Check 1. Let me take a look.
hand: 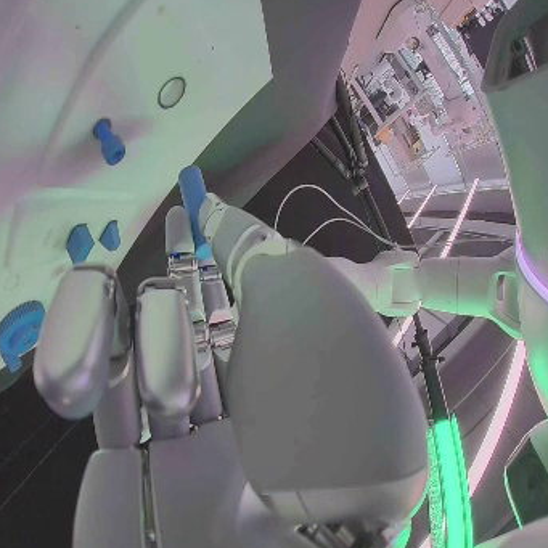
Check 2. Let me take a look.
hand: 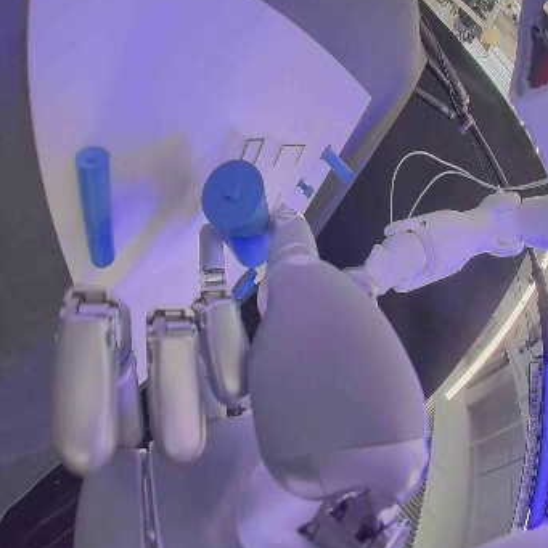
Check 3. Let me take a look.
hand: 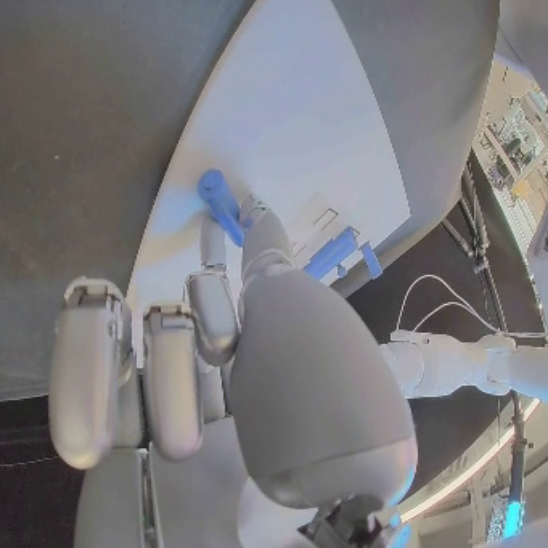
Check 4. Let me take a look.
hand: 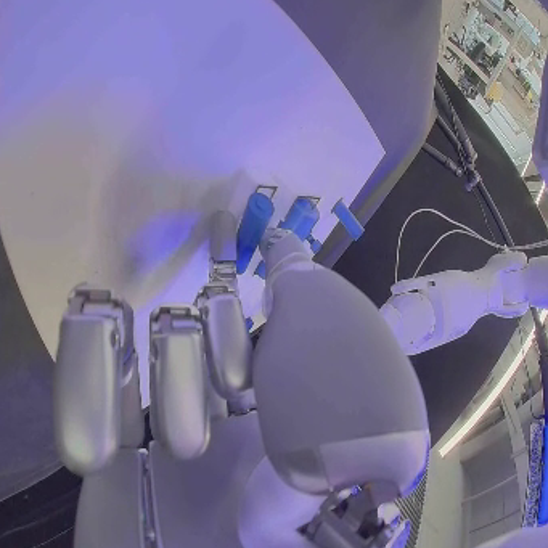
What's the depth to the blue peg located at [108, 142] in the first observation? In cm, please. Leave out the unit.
9.3

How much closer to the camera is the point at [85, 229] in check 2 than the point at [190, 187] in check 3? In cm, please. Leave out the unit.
2.6

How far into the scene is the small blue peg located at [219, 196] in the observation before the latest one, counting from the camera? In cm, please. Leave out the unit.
10.5

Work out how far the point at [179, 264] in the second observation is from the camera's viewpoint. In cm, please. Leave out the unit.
18.2

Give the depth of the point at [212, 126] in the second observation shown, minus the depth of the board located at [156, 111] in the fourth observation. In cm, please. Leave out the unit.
5.3

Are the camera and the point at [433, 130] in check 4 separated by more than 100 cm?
No.

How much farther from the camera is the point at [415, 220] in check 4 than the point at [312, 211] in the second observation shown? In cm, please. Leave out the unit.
15.8

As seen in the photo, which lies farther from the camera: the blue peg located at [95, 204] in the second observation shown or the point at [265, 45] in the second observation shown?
point at [265, 45] in the second observation shown

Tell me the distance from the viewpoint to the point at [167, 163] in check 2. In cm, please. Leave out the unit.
10.6

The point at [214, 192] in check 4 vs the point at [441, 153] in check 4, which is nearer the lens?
point at [214, 192] in check 4

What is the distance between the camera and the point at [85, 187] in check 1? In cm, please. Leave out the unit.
11.6

